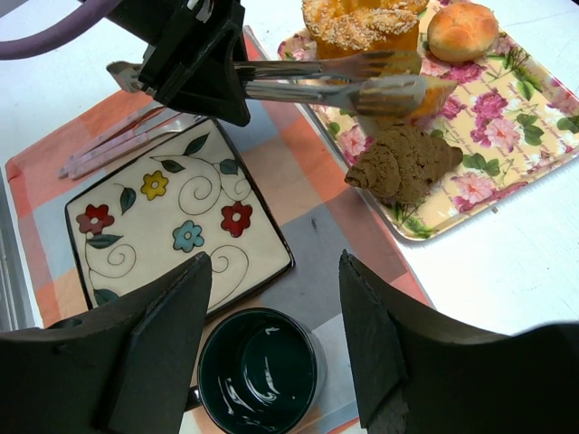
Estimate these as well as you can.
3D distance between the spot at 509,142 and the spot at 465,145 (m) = 0.041
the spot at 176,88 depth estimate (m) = 0.262
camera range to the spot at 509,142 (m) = 0.344
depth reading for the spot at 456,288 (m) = 0.315
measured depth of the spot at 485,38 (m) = 0.352
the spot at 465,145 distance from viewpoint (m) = 0.352
